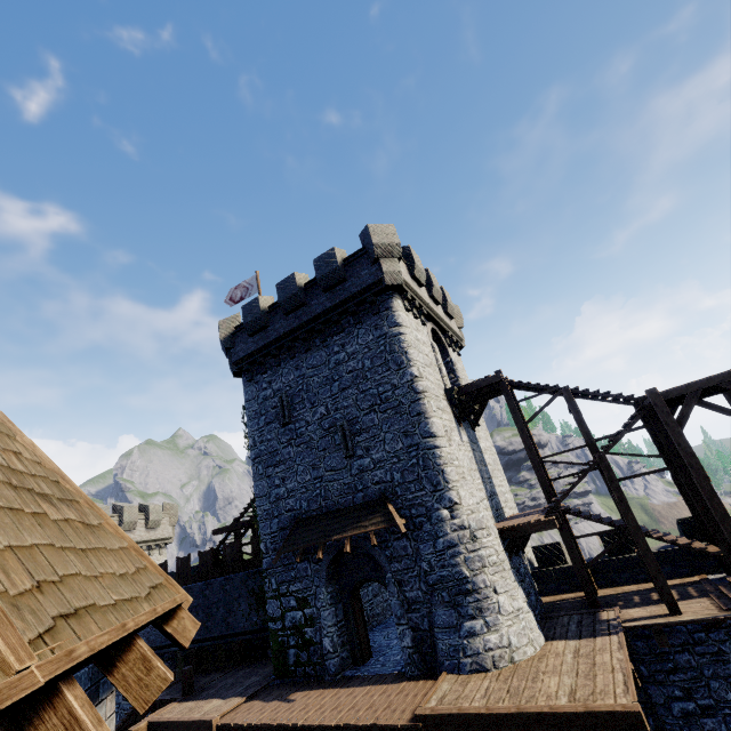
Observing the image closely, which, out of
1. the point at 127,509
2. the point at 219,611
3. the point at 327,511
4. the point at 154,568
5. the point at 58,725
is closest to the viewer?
the point at 58,725

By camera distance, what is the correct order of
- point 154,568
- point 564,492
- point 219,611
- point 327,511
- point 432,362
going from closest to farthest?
1. point 154,568
2. point 564,492
3. point 327,511
4. point 432,362
5. point 219,611

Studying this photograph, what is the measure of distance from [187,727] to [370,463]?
11.0 m

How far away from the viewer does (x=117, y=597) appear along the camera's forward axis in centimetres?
311

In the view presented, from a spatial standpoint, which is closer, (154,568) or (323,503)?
(154,568)

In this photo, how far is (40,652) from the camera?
1.95 metres

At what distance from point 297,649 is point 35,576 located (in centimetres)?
1582

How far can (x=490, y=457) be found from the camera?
19688 millimetres

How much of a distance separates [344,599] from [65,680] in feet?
49.3

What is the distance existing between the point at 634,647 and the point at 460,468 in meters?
7.29

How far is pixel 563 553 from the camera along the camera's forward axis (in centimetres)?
1694

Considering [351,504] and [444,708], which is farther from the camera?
[351,504]

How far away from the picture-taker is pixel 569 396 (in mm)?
15750

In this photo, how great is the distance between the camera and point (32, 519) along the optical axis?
9.73 feet

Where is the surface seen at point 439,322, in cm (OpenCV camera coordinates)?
(414, -240, 2052)

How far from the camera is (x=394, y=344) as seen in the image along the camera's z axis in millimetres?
15672

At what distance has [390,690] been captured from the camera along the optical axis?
11.5m

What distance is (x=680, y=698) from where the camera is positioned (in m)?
10.6

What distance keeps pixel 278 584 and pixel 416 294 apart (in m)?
14.6

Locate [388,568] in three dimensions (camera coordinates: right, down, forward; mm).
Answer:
(862, 7467, 13461)

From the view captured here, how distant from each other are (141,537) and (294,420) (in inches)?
891

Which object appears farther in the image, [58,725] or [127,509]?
[127,509]

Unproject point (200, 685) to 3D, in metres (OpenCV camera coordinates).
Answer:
(-7.49, 14.53, 16.58)
